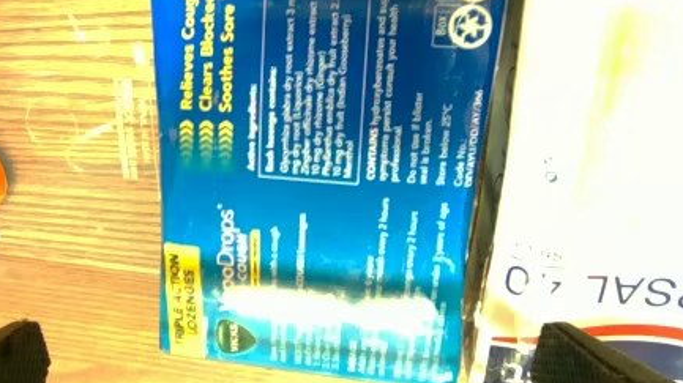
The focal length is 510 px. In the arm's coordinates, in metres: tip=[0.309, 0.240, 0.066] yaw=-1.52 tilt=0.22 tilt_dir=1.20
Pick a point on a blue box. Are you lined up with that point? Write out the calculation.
Blue box: at (327, 152)
Where the gripper would land: (313, 249)
Offset right in the image ≈ 0.002 m
Offset up in the image ≈ 0.027 m
Image right, in the arm's axes = (cos(yaw), sin(yaw)) = (cos(-1.52), sin(-1.52)) = (0.051, -0.999)
Image up, in the arm's axes = (-sin(yaw), cos(yaw)) = (0.999, 0.051)
Move = offset right * image right + offset up * image up = 0.002 * (0.051, -0.999) + 0.027 * (0.999, 0.051) = (0.027, -0.001) m
New position = tip + move = (0.309, 0.240) + (0.027, -0.001) = (0.336, 0.239) m
Length of the move = sqrt(0.027^2 + (-0.001)^2) = 0.027 m
Lined up (within 0.02 m)? 0.027 >= 0.02, so no
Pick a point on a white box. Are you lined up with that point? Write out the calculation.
White box: at (649, 166)
Where the gripper would land: (313, 249)
Offset right in the image ≈ 0.068 m
Offset up in the image ≈ 0.031 m
Image right, in the arm's axes = (cos(yaw), sin(yaw)) = (cos(-1.52), sin(-1.52)) = (0.051, -0.999)
Image up, in the arm's axes = (-sin(yaw), cos(yaw)) = (0.999, 0.051)
Move = offset right * image right + offset up * image up = 0.068 * (0.051, -0.999) + 0.031 * (0.999, 0.051) = (0.034, -0.066) m
New position = tip + move = (0.309, 0.240) + (0.034, -0.066) = (0.343, 0.174) m
Length of the move = sqrt(0.034^2 + (-0.066)^2) = 0.074 m
Lined up (within 0.02 m)? 0.074 >= 0.02, so no
